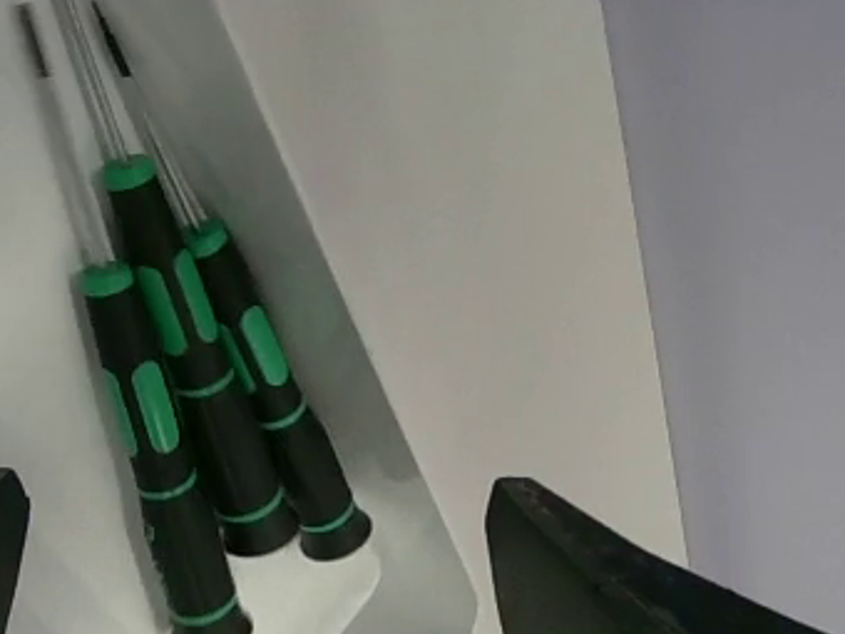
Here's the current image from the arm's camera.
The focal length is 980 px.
Tool tip moves 6.4 cm along its heading. Still short of the black-green screwdriver at (229,441) afterwards? Reply YES or NO.
NO
Please report the left/right offset of the black-green screwdriver at (229,441) from the gripper. Reply in plain English.
About 0.8 cm left.
